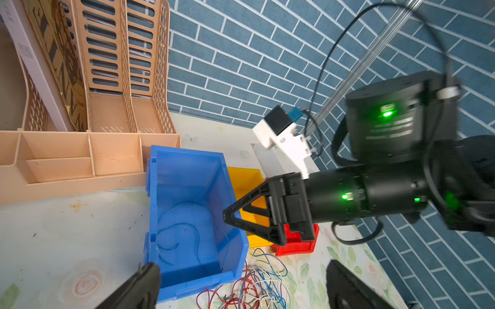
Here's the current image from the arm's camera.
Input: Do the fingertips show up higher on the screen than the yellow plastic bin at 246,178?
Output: no
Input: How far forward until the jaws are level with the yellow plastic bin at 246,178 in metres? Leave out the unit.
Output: 0.350
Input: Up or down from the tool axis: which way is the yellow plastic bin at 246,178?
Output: down
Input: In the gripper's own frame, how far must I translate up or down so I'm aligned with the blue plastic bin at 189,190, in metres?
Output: down 0.150
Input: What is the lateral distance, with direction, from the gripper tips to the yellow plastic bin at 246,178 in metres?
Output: right 0.013
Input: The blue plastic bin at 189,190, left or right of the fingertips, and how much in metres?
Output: left 0.125
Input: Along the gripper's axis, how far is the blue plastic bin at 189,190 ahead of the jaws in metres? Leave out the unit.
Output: 0.284
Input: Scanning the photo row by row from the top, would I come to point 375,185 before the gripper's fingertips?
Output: yes
